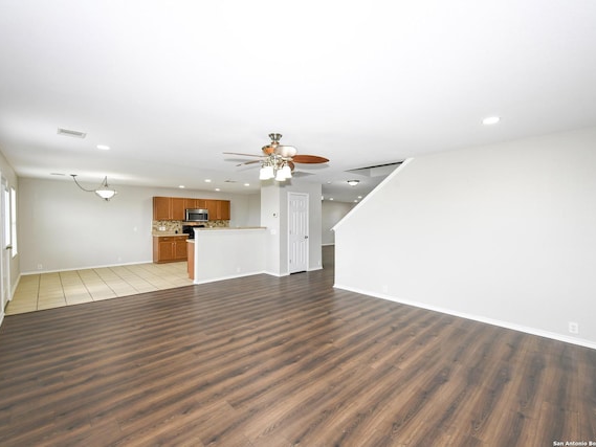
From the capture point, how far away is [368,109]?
99.1 inches

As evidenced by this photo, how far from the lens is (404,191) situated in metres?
4.50

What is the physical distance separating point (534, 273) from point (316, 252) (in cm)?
500

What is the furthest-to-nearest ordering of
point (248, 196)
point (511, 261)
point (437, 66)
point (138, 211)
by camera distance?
point (248, 196)
point (138, 211)
point (511, 261)
point (437, 66)

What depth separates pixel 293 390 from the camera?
228 centimetres

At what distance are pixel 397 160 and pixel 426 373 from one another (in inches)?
131

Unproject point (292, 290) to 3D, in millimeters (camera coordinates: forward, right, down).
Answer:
(5468, -89, 1311)

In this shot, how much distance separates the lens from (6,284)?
474 centimetres

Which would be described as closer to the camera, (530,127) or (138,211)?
(530,127)

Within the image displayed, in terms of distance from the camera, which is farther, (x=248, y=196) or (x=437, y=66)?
(x=248, y=196)

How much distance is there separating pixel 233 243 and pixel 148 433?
16.1 feet

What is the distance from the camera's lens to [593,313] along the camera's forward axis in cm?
292

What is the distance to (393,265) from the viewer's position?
471cm

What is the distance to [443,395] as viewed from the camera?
2.19m

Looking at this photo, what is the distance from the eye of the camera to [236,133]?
10.7 ft

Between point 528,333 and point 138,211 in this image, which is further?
point 138,211

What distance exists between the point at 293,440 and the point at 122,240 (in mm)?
8668

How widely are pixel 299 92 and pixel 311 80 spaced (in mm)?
218

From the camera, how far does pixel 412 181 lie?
4.40 metres

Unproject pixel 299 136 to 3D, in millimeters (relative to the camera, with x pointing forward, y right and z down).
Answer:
(3359, 21, -1045)

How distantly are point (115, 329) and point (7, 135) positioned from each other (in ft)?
8.69

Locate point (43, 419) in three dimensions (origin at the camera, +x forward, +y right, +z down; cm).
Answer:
(201, -176, 136)

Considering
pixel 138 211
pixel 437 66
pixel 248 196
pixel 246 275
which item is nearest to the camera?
pixel 437 66
